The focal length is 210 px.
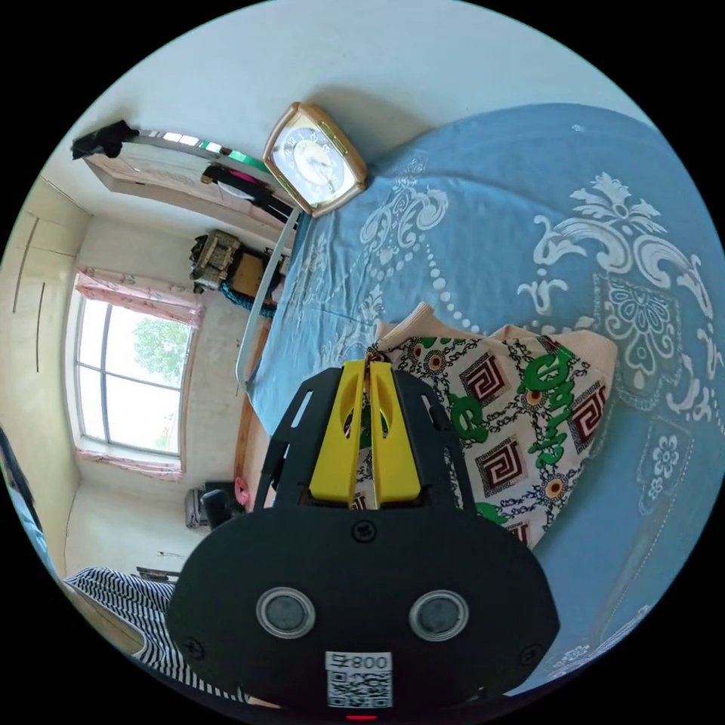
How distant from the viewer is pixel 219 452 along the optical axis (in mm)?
3007

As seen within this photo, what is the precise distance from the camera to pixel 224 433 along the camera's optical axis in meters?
3.050

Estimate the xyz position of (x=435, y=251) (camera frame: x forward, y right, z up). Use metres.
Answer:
(0.313, 0.116, 0.195)

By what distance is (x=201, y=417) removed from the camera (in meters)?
2.733

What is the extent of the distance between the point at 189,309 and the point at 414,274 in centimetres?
330.3

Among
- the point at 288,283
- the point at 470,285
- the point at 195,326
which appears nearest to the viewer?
the point at 470,285

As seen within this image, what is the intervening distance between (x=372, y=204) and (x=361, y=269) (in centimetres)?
23.7

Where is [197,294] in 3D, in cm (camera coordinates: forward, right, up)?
(231.9, -236.8, 104.2)

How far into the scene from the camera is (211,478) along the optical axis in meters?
2.934

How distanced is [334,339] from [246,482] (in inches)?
161.64

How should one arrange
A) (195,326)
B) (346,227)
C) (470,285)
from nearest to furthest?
(470,285), (346,227), (195,326)

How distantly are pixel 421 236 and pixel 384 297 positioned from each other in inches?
5.45

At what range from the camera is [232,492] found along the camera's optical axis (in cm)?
307.1

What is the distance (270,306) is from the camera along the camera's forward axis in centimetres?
246.2

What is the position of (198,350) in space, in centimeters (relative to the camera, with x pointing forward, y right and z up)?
(256.6, -248.9, 27.2)

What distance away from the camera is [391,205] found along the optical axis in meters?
0.433

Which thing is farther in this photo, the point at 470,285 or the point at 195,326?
the point at 195,326

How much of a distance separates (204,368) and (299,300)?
2.943 metres

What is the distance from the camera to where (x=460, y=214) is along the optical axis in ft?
0.921

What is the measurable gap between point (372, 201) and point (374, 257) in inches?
9.54

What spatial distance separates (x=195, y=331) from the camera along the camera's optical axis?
2.485 metres

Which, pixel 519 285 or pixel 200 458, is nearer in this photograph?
pixel 519 285

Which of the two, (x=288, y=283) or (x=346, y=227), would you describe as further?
(x=288, y=283)
